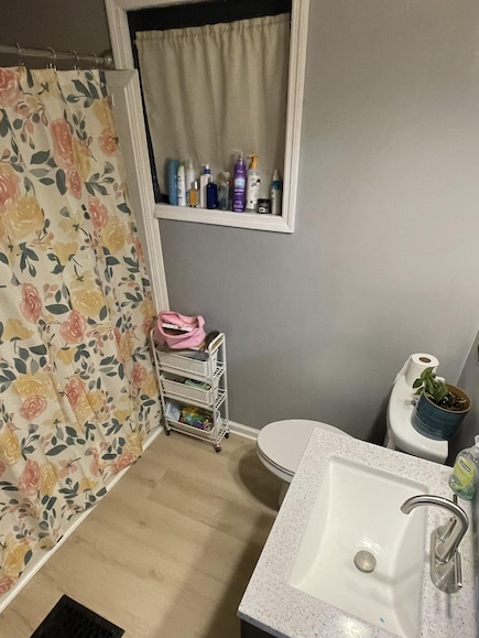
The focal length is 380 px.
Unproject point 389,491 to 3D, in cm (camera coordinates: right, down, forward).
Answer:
(42, 49, 101)

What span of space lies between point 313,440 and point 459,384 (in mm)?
739

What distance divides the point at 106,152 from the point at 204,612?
6.29ft

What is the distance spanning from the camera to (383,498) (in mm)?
1019

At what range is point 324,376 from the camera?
5.96 feet

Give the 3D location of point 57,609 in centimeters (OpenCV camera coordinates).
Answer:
(-72, 115, 137)

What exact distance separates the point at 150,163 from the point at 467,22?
1266mm

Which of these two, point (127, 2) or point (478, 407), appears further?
point (127, 2)

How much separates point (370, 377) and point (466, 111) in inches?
39.8

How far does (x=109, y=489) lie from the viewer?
186 centimetres

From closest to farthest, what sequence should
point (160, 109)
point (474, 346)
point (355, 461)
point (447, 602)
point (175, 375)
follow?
point (447, 602)
point (355, 461)
point (474, 346)
point (160, 109)
point (175, 375)

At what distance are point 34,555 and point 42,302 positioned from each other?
109 centimetres

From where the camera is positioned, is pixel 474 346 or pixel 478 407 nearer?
pixel 478 407

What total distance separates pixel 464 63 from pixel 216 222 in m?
0.97

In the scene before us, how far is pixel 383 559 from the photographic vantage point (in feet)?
3.17

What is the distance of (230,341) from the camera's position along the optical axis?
78.4 inches

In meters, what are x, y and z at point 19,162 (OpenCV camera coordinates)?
(-0.75, -0.52, 1.36)

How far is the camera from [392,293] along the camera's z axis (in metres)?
1.52

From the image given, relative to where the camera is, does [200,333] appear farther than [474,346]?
Yes

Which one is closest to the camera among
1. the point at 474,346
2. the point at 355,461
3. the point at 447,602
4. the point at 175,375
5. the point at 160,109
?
the point at 447,602

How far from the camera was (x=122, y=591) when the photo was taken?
143 centimetres

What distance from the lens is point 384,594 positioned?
90 centimetres

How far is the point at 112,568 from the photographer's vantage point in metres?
1.52
